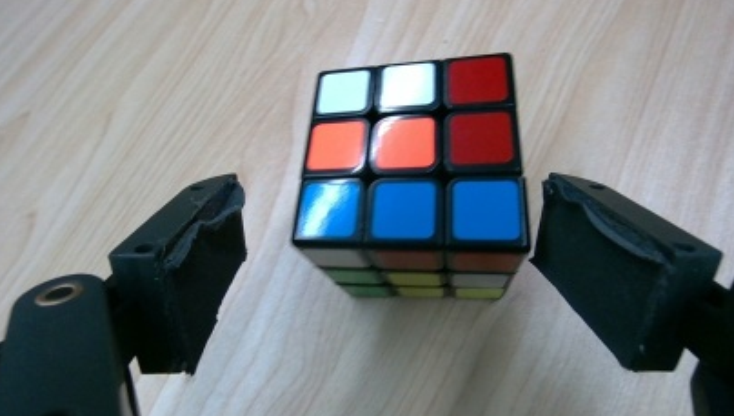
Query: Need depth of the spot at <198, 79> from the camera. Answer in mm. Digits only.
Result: 213
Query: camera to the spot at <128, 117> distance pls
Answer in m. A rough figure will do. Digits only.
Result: 0.21
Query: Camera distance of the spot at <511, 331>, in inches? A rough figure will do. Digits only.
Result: 5
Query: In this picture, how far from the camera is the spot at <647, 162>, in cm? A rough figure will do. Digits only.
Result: 14
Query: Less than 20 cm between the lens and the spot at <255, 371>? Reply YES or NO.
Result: YES
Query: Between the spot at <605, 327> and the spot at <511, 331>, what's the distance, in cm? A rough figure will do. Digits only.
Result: 6
